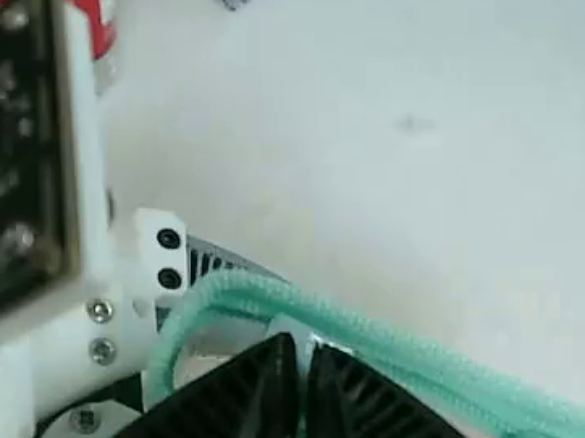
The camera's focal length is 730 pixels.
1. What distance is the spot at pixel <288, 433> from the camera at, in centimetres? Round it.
The depth is 12 cm.
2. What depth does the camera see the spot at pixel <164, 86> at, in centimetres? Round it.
The camera is 39 cm from the spot at pixel <164, 86>.
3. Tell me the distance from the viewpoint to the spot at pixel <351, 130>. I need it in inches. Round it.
Roughly 15 in.
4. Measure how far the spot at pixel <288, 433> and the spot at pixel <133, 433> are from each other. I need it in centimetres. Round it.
3 cm or so.
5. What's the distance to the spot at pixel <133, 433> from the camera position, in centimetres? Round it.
It's about 10 cm away.
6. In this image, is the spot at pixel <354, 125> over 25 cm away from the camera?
Yes
